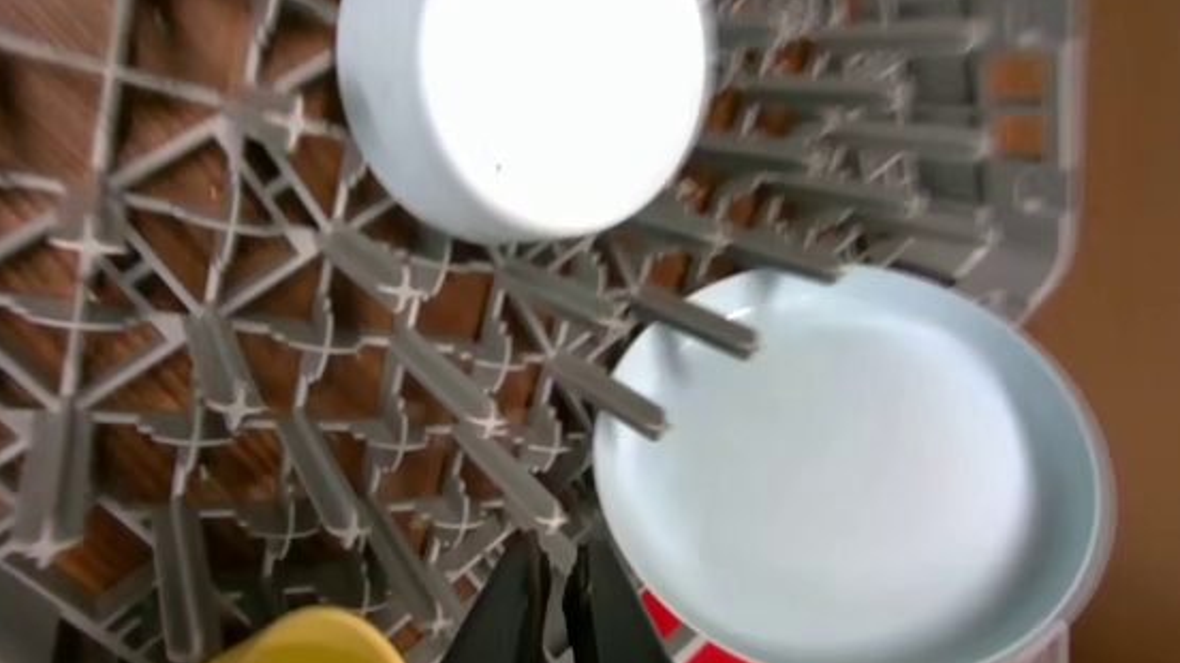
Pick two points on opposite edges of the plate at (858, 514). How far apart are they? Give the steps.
Physical size ≈ 18.4 cm
Edge pixels: (597, 479), (1110, 479)
Apparent size = 1110 − 597 = 513 px
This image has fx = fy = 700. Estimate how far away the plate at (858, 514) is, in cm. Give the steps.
Distance from the camera = focal length × physical size / apparent size = 700 × 18.4 / 513 = 25.1 cm
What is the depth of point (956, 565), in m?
0.250
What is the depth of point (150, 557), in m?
0.264
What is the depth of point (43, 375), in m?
0.222
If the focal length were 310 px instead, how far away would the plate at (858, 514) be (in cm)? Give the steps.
Distance from the camera = focal length × physical size / apparent size = 310 × 18.4 / 513 = 11.1 cm
